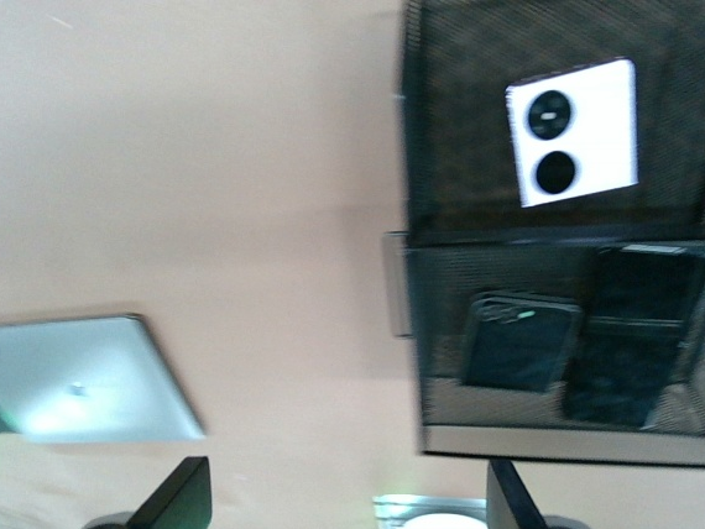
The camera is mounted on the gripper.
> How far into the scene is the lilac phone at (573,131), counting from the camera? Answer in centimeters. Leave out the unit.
31.3
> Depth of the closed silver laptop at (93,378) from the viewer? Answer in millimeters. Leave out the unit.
633
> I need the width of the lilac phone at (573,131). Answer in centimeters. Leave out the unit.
7.7
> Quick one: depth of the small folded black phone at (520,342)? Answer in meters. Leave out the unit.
0.348
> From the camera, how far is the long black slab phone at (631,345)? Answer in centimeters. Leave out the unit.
33.6
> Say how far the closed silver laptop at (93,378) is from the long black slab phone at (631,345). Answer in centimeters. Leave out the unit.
64.1
